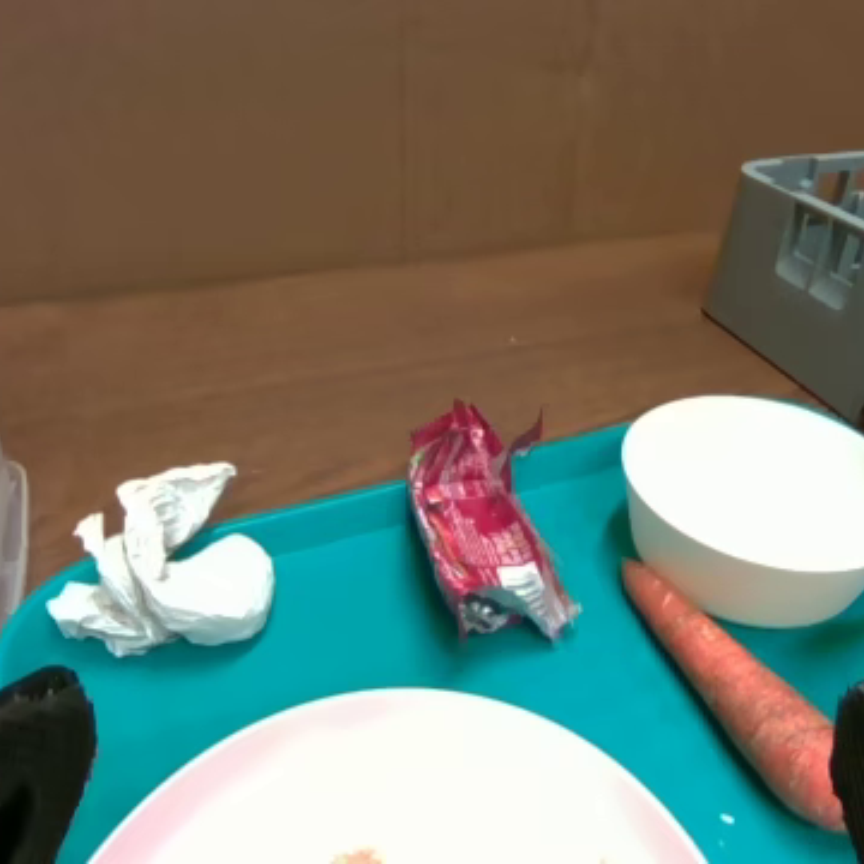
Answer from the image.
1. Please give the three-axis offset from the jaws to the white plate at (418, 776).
left by 0.6 inches, down by 5.4 inches and forward by 4.1 inches
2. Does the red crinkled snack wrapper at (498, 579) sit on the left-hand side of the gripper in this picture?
no
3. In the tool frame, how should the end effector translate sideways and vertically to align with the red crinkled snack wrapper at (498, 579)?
right by 0.5 inches and down by 4.8 inches
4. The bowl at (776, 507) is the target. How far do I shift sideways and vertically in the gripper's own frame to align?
right by 5.6 inches and down by 4.5 inches
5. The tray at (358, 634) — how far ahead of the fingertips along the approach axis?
6.8 inches
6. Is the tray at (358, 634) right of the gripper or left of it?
left
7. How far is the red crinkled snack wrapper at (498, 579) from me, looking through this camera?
12.7 inches
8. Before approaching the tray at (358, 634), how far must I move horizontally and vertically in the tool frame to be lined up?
left by 1.7 inches and down by 5.4 inches
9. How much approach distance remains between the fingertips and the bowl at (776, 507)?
9.2 inches
